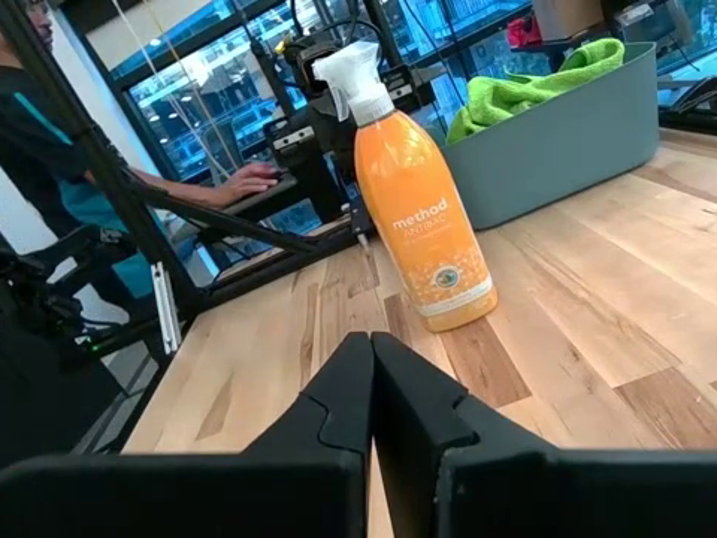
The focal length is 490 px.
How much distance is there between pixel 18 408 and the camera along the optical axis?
2231 millimetres

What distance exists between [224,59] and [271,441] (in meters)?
3.998

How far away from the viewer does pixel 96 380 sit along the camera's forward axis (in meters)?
2.777

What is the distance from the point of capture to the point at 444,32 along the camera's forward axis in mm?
3636

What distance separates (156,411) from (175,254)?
30.1 cm

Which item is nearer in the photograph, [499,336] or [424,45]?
[499,336]

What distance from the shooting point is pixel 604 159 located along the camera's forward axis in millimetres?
562

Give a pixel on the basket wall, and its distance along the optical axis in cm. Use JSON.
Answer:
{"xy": [559, 138], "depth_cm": 54.5}

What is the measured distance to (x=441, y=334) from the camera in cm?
44.8

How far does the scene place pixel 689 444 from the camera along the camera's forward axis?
261 millimetres

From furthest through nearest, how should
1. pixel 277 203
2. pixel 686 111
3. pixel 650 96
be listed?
pixel 277 203 > pixel 686 111 > pixel 650 96

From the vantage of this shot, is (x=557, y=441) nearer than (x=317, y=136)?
Yes

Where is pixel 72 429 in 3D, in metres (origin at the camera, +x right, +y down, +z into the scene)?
(-1.541, 0.865, 2.493)

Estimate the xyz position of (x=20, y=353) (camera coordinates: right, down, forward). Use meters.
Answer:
(-1.709, 0.426, 2.319)

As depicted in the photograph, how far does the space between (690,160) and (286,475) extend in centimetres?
63.1

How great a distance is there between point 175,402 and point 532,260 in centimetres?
42.5

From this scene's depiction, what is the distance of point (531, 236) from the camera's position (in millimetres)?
539

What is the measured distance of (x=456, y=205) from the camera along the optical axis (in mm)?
410
